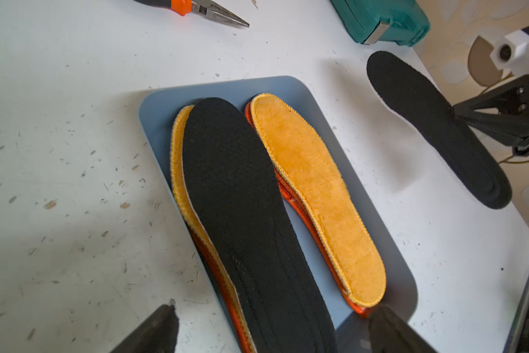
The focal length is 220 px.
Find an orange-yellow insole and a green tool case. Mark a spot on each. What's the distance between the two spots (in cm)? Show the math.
Orange-yellow insole: at (299, 154), depth ~ 23.9 cm
Green tool case: at (382, 14), depth ~ 41.5 cm
Offset across the image ~ 31.8 cm
Depth offset = 41.5 - 23.9 = 17.6 cm
Straight-line distance = sqrt(offset across the image**2 + depth offset**2) = sqrt(31.8**2 + 17.6**2) = 36.3 cm
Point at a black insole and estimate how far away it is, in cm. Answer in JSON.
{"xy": [407, 91], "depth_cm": 30.3}
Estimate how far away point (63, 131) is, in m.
0.18
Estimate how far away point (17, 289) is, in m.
0.14
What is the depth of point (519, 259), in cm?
42.8
